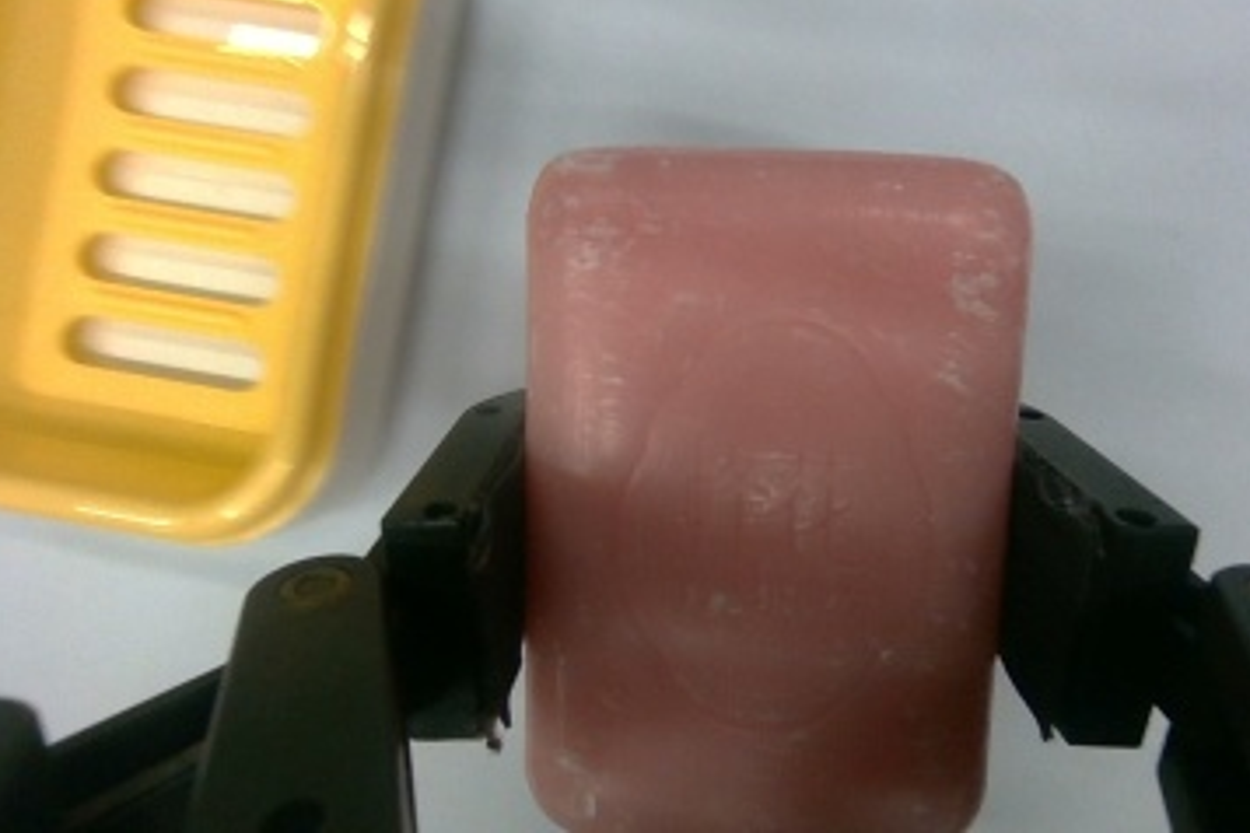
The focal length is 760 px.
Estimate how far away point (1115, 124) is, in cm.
16.2
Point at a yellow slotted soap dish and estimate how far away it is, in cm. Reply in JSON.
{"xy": [141, 257], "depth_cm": 15.5}
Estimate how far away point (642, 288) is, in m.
0.067
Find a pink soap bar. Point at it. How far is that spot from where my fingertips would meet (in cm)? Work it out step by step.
Where the fingertips would meet: pixel (731, 456), depth ≈ 11.2 cm
Pink soap bar: pixel (779, 432), depth ≈ 6.7 cm
Forward = object depth − fingertip depth = 6.7 − 11.2 = -4.5 cm
Right of the fingertips ≈ 0.1 cm
Down from the fingertips ≈ -0.5 cm
Straight-line distance = √(forward² + right² + down²) = √((-4.5)² + 0.1² + (-0.5)²) = 4.5 cm
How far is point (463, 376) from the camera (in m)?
0.164
